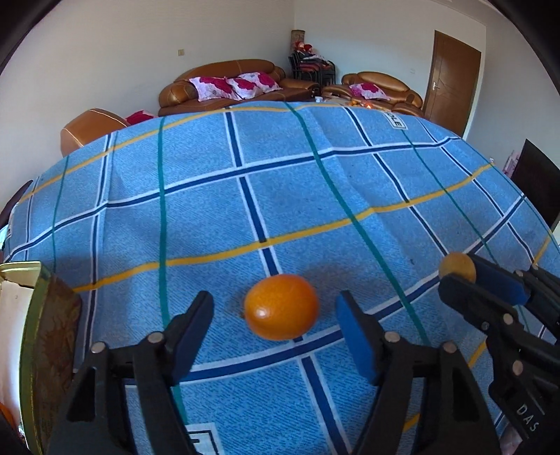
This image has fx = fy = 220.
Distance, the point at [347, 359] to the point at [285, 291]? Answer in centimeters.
about 5.8 centimetres

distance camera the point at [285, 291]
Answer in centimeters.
about 10.5 centimetres

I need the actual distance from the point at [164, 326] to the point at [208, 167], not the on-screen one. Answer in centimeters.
about 14.3 centimetres

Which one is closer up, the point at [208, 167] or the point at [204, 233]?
the point at [204, 233]

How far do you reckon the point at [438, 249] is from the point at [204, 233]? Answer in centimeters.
about 20.8 centimetres

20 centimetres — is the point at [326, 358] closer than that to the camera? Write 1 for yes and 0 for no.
1

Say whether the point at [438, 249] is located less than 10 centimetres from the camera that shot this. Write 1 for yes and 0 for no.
0

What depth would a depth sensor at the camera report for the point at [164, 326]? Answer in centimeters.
about 11.6 centimetres

